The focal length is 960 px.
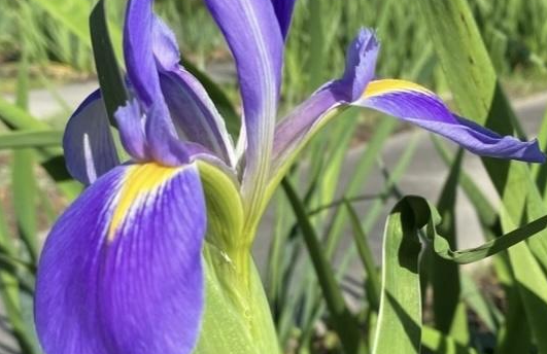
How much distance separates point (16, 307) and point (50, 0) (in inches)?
24.2

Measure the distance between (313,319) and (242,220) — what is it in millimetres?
1089

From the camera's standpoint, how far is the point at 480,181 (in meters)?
2.98

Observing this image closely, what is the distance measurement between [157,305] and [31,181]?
1.05 metres

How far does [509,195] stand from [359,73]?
25cm

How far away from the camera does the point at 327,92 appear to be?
0.60 metres

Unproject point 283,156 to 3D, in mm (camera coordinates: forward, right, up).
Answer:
(602, 7, 12)

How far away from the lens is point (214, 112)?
0.61 metres

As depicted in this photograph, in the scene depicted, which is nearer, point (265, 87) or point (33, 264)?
point (265, 87)

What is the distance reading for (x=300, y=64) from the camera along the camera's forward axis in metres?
4.07

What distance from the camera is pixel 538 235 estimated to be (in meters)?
0.72

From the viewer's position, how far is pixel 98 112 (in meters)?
0.62

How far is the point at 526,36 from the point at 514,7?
178 millimetres

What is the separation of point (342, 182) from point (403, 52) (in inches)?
57.8

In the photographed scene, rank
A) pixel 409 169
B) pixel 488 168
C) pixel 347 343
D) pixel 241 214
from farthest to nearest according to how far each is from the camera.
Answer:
pixel 409 169, pixel 347 343, pixel 488 168, pixel 241 214

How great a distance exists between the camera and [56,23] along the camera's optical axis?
564 cm

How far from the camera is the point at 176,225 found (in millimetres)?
449

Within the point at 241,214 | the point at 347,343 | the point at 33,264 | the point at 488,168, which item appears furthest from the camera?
the point at 33,264

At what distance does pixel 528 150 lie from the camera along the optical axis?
1.74ft

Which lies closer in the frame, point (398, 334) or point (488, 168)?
point (398, 334)

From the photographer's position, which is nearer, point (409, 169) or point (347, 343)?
point (347, 343)

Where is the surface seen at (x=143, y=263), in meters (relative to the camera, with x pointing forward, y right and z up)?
(0.43, -0.06, -0.04)

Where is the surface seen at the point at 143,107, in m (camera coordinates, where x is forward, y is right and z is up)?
(0.53, -0.07, 0.04)
